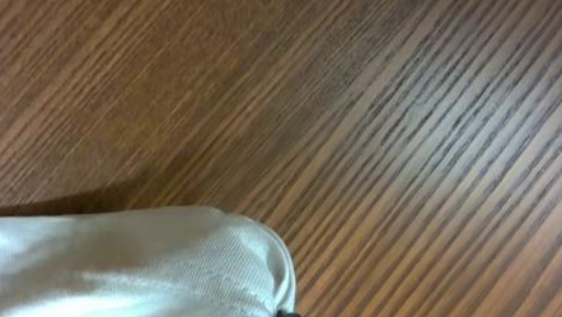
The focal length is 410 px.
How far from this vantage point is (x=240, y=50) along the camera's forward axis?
148mm

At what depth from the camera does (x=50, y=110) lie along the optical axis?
136 mm

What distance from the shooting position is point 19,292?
13.5 cm

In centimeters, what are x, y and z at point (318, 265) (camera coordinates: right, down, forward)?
(1.5, 4.3, 16.5)

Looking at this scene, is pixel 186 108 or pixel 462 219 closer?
pixel 186 108

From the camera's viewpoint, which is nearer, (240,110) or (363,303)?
(240,110)

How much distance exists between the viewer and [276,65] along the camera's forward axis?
0.151m

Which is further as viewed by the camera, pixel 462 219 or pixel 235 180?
pixel 462 219

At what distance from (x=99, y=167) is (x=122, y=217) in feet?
0.062

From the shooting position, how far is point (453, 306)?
7.21 inches

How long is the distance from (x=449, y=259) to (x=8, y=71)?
18.3cm

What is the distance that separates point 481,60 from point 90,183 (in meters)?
0.158

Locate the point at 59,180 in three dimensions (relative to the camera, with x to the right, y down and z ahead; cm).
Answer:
(-7.6, 0.7, 13.9)

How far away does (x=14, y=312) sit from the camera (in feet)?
0.439

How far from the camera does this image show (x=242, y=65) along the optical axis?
0.149 m

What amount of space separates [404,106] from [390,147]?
17mm

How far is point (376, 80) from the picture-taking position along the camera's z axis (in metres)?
0.161

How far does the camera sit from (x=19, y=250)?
136 millimetres

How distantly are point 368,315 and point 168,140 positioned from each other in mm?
110

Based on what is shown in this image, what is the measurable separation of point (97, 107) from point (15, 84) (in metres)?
0.025

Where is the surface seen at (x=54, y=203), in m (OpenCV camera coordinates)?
(-0.078, 0.015, 0.139)
